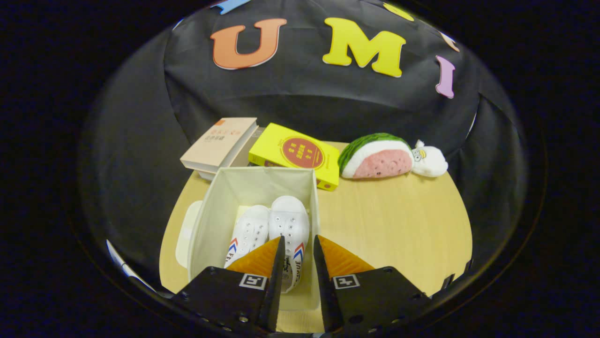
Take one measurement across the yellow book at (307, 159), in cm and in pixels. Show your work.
True size ≈ 27.6 cm
Opposite edges: (256, 140), (338, 171)
Size in the image = √((338 − 256)² + (171 − 140)²) = 88 px
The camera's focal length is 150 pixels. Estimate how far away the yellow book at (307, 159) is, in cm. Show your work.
Distance = focal length × true size / size in the image = 150 × 27.6 / 88 = 47.0 cm
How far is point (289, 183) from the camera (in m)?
0.306
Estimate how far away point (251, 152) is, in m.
0.398
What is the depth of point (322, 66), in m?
0.423
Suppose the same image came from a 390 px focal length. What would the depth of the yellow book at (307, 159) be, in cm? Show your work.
Distance = focal length × true size / size in the image = 390 × 27.6 / 88 = 122.3 cm
